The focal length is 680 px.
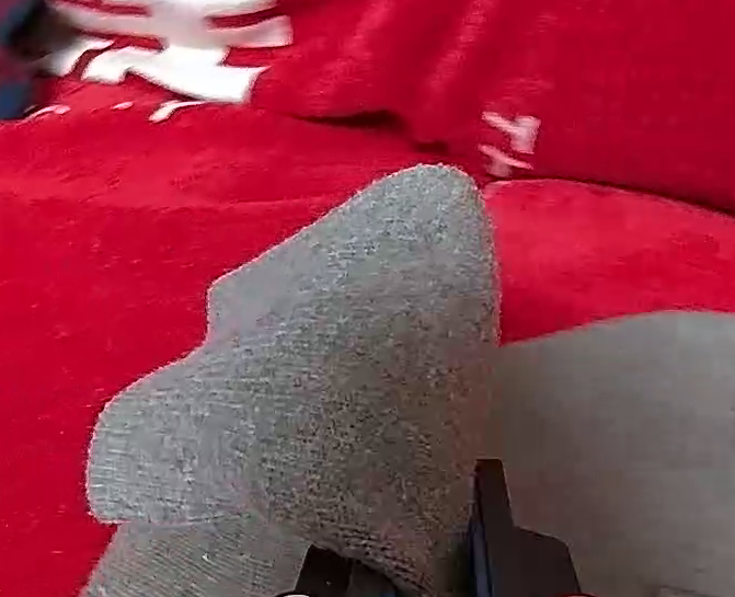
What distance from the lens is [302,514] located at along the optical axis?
0.326 feet

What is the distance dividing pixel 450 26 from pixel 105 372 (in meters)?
0.233

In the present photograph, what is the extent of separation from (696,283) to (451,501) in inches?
8.44

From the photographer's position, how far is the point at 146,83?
433 millimetres

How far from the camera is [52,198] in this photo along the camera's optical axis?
1.071 feet

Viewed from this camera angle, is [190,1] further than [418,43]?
Yes

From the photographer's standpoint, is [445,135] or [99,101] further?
[99,101]

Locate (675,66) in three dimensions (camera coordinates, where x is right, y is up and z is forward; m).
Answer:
(0.132, 0.102, 0.260)

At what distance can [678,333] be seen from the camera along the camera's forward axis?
0.760ft

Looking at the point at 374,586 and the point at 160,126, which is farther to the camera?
the point at 160,126

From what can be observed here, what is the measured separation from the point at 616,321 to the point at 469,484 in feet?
0.488

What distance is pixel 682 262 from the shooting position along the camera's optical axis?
283 millimetres

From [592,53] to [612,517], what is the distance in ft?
0.679

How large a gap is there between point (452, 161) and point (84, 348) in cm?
23.2

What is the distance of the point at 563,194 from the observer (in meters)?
0.345

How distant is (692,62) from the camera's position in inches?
10.00

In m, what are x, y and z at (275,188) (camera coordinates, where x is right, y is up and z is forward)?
(-0.048, 0.057, 0.346)

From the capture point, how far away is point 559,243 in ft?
1.012

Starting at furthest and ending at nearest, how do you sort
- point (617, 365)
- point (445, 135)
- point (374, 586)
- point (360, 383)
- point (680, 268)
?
point (445, 135) → point (680, 268) → point (617, 365) → point (360, 383) → point (374, 586)

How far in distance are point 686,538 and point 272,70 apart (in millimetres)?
328

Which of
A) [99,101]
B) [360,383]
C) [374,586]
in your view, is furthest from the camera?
[99,101]

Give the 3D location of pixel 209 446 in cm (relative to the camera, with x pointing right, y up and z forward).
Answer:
(-2.6, -2.4, 10.6)

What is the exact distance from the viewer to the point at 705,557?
172mm
